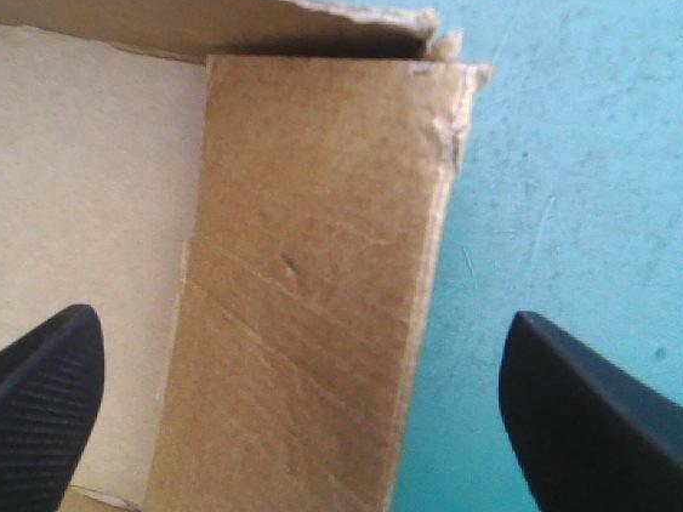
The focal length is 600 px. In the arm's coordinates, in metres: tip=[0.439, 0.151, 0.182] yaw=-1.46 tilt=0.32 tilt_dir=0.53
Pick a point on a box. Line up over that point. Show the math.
Box: pixel (108, 81)
Where the gripper would land: (314, 318)
Offset right in the image ≈ -0.087 m
Offset up in the image ≈ 0.065 m
Image right, in the arm's axes = (cos(yaw), sin(yaw)) = (cos(-1.46), sin(-1.46)) = (0.111, -0.994)
Image up, in the arm's axes = (-sin(yaw), cos(yaw)) = (0.994, 0.111)
Move = offset right × image right + offset up × image up = -0.087 × (0.111, -0.994) + 0.065 × (0.994, 0.111) = (0.055, 0.094) m
Target = tip + move = (0.439, 0.151) + (0.055, 0.094) = (0.494, 0.245) m
Distance to move = √(0.055² + 0.094²) = 0.109 m
Lined up already (within 0.02 m)? 0.109 ≥ 0.02, so no
